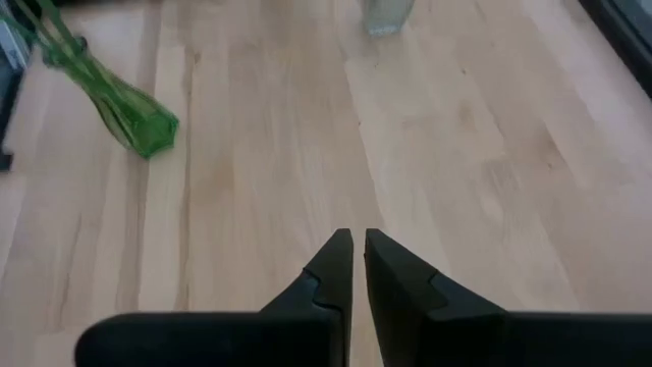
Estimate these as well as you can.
With point 361,335 set to zero depth, point 87,129 sits at 120 mm.
Point 154,239 is at a depth of 323 mm.
In the real scene, point 273,272 and point 496,171 are separated by 235 mm, point to point.
The vector from point 361,335 to point 87,129 has a length of 388 mm.
As far as I can tell, point 141,207 is 339 mm from the camera.
From point 141,207 to point 317,270 it is 327 mm.
The nearer to the camera, of point 317,270 and point 273,272, is point 317,270.
